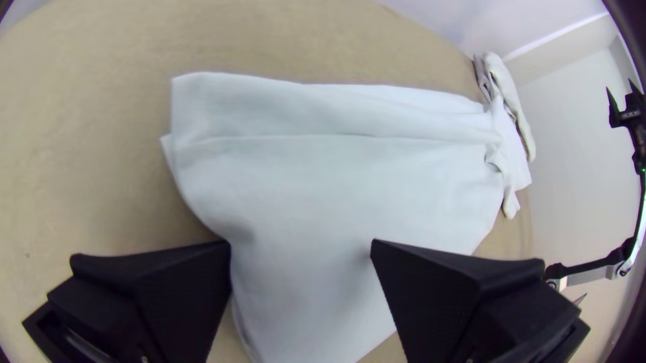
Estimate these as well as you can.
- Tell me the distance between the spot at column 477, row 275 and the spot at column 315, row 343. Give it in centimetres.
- 10.4 cm
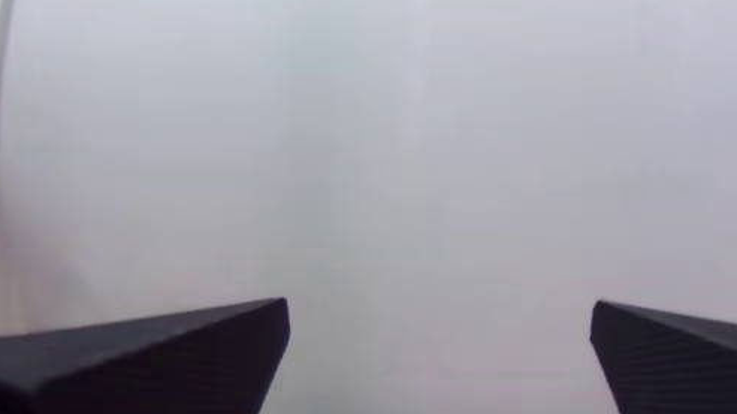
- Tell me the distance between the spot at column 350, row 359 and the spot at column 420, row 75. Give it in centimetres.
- 33.8 cm
